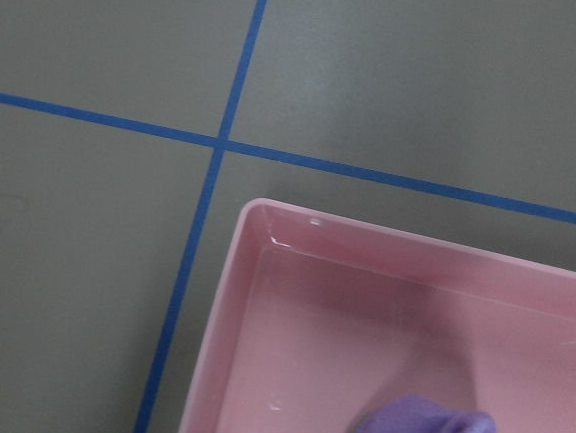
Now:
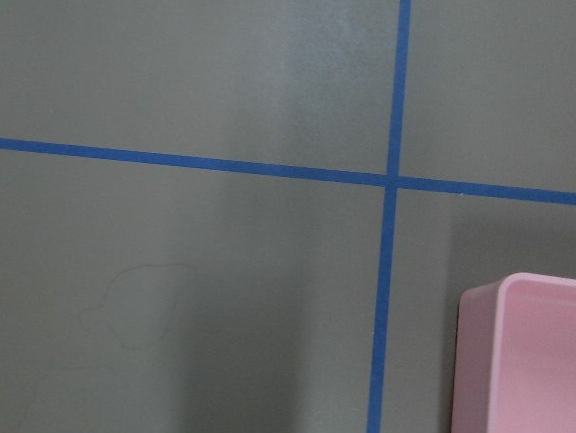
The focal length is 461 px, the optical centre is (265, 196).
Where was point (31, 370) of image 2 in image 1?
out of view
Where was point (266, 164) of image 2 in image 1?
[111, 116]
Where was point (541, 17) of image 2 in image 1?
[375, 23]
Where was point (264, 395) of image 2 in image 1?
[63, 321]
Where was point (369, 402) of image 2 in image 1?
[159, 337]
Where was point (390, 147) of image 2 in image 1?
[225, 114]
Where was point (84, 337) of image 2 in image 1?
out of view
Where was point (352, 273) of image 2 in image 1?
[168, 219]
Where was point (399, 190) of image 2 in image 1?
[226, 152]
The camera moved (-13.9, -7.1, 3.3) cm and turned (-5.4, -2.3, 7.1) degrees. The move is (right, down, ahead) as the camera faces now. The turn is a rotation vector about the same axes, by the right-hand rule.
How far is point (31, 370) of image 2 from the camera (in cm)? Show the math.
Same point in image 1: out of view, so can't triangulate
Estimated depth: about 38.4 cm
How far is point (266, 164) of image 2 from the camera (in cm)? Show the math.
Same point in image 1: (111, 116)
Lens distortion: small
Without the rotation = (111, 116) rotated by (5.4, 2.3, -7.1) degrees = (117, 91)
Disparity in x = 117 - 266 = -149 px
Pixels from centre = 117 - 265 = -148 px
Depth = (focal length * move right - pixels from centre * move ahead) / disparity = (461 * (-13.9) - (-148) * 3.3) / (-149) = (-6407.9 - (-488.4)) / (-149) = -5919.5 / (-149) = 39.7 cm
